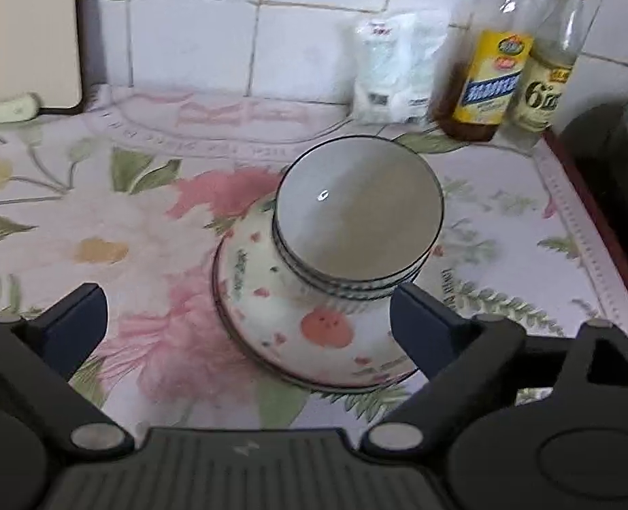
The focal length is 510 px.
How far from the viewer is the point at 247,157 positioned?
0.556 meters

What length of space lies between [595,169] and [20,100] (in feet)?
2.759

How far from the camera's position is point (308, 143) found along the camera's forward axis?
590 millimetres

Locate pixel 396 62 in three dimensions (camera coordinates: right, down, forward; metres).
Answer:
(0.103, -0.226, 0.571)

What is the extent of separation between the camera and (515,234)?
1.823 feet

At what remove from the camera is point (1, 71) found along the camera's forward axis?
489mm

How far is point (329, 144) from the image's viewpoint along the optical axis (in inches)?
15.35

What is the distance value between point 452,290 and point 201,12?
41.6cm

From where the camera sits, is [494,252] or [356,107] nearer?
[494,252]

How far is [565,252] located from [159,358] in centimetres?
45.8

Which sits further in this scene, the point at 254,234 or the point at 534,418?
the point at 254,234

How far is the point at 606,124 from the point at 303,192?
0.634 m

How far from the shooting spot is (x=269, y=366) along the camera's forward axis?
373 mm

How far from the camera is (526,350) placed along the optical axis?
99 mm

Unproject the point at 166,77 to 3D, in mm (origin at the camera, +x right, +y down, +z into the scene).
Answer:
(-186, -224, 597)

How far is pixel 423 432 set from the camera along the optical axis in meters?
0.069

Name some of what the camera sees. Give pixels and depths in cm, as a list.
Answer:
- white bag (394, 65): 57.3 cm

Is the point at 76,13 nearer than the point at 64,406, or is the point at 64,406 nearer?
the point at 64,406
